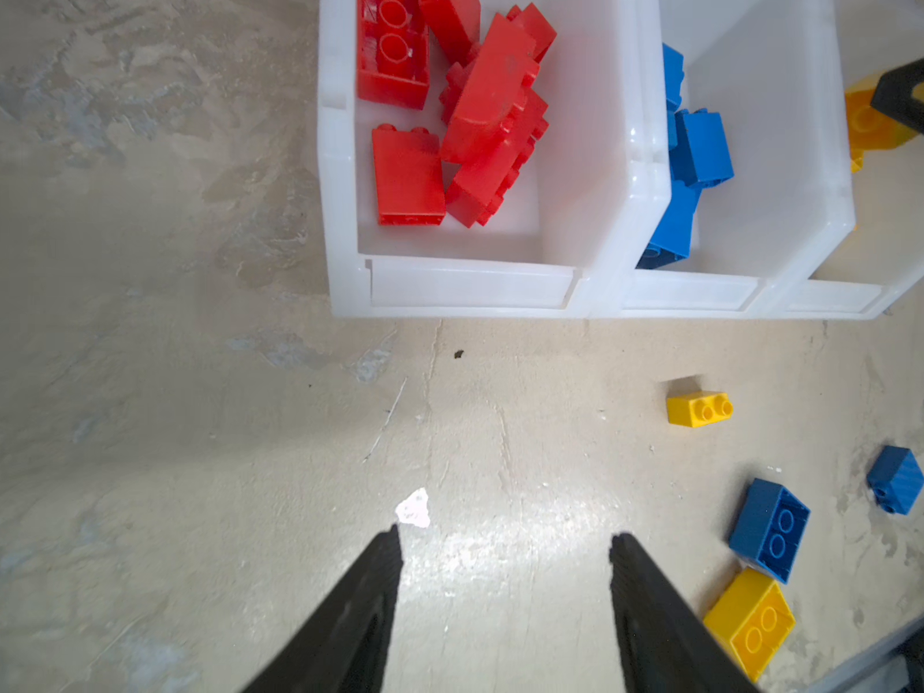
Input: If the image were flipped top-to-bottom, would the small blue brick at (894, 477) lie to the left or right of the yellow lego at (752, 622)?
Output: right
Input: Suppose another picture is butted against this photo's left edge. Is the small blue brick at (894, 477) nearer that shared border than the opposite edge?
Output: no
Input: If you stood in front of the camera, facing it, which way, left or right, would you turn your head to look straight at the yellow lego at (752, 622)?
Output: left
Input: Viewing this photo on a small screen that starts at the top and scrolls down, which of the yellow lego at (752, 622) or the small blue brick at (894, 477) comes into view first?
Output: the small blue brick
